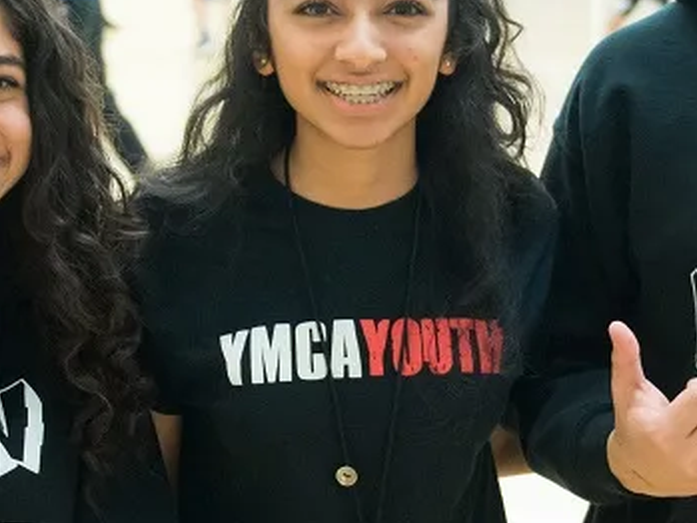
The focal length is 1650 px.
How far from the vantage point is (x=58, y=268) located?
183 cm

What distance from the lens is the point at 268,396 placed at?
1.85 metres

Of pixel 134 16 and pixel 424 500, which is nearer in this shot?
pixel 424 500

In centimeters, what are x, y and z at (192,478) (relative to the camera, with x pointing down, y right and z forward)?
(25, -18, 194)

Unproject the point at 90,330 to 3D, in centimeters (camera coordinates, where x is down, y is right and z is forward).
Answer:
(7, -28, 183)

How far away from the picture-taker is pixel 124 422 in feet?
6.04

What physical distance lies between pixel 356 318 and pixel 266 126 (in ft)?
0.86

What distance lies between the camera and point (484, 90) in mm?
1998

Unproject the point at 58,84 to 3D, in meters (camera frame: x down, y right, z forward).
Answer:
(-0.21, -0.34, 1.94)

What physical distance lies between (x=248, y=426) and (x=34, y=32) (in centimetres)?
52

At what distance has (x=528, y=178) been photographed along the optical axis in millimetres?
1976

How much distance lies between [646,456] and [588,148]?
0.41 m

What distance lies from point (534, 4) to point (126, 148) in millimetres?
15063

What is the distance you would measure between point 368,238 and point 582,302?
0.26 meters

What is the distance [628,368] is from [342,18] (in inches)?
20.5

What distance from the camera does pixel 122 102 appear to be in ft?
36.5

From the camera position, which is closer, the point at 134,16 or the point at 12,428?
the point at 12,428

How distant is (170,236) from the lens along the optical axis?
1.95 m

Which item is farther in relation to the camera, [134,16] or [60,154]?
[134,16]

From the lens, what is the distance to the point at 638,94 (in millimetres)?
1847

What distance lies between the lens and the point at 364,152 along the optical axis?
195 centimetres
